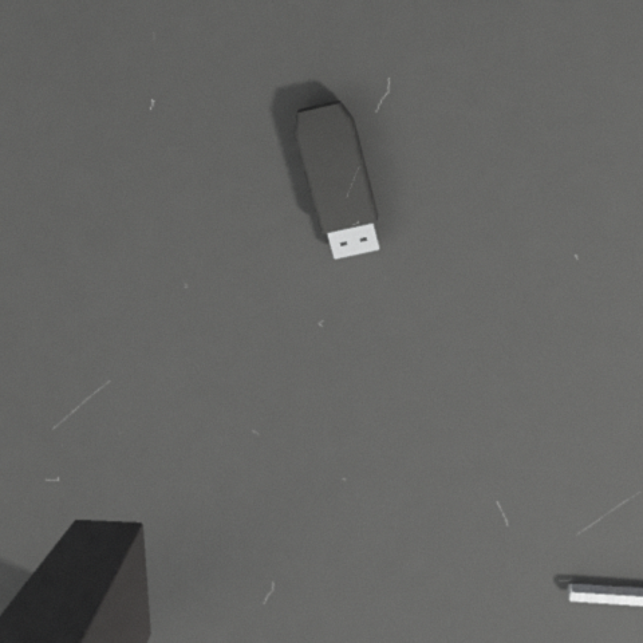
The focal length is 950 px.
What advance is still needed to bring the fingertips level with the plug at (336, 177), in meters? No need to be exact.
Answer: 0.18 m
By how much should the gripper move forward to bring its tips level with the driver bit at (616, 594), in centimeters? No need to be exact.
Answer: 19 cm
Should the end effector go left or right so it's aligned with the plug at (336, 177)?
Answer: left
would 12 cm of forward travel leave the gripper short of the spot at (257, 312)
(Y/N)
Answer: Y
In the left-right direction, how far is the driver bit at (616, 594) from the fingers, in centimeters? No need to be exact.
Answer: right: 7 cm
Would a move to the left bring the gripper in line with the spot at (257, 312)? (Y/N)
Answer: Y
